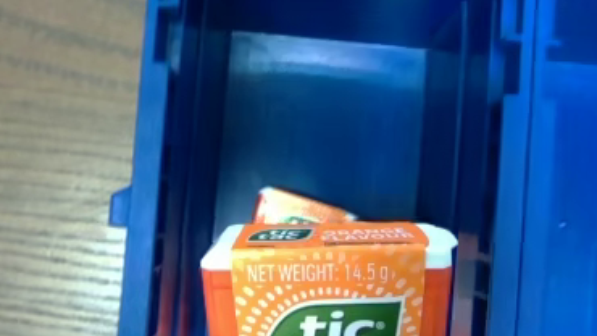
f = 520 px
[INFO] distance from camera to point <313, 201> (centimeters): 20.1
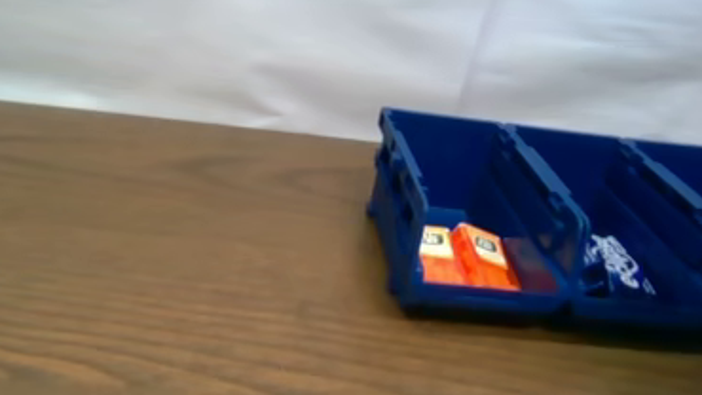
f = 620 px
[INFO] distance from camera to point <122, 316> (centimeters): 34.0
